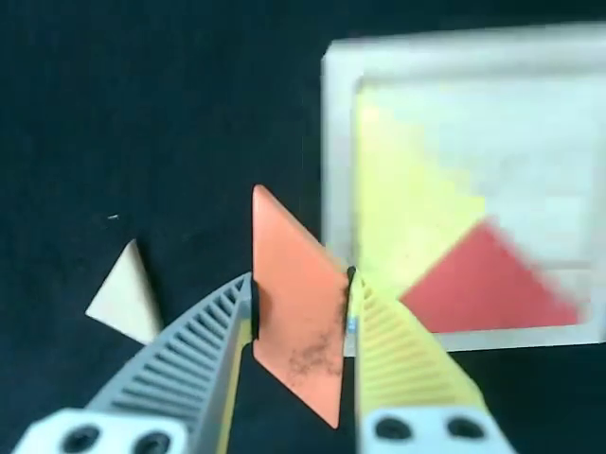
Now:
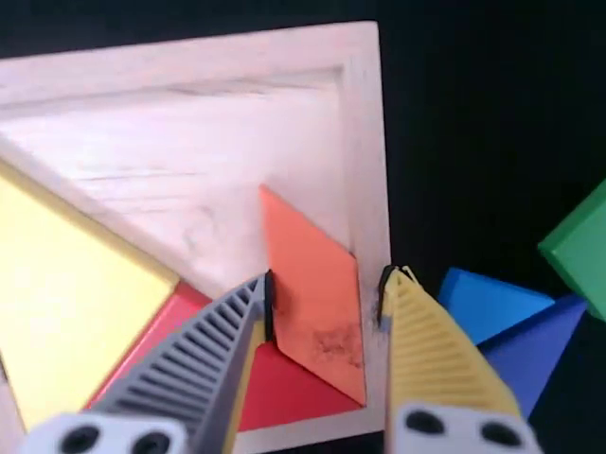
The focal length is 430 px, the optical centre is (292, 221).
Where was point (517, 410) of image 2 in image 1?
on the gripper
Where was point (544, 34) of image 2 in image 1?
out of view
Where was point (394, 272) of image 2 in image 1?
on the gripper
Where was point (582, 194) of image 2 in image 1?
out of view
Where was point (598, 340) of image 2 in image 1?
out of view
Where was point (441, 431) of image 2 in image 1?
on the gripper
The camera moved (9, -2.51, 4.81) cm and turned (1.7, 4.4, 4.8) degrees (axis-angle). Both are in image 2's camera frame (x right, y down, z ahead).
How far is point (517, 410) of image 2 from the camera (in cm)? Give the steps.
In image 1: it moves with the camera, so can't triangulate
Depth by eye ≈ 7.7 cm
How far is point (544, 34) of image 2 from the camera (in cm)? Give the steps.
In image 1: out of view, so can't triangulate
Depth by eye ≈ 12.4 cm
